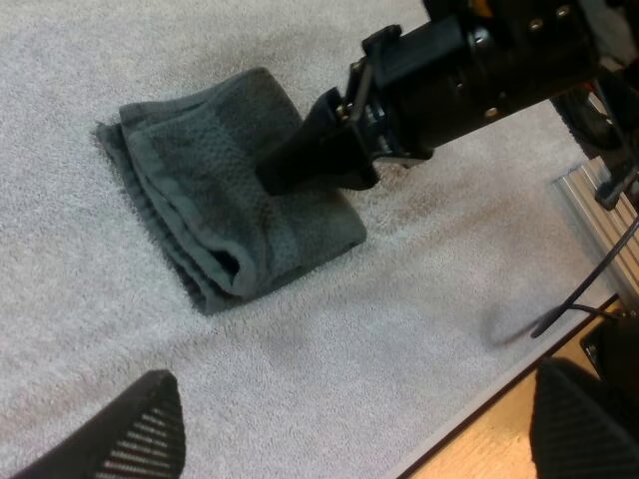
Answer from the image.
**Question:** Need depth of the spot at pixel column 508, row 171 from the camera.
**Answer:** 0.588 meters

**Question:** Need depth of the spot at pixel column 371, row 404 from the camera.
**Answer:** 0.426 meters

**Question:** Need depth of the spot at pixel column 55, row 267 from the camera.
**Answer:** 0.365 meters

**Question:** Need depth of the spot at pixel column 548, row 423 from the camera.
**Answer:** 0.095 meters

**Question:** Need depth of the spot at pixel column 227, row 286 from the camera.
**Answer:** 0.396 meters

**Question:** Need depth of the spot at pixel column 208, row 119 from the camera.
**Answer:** 0.433 meters

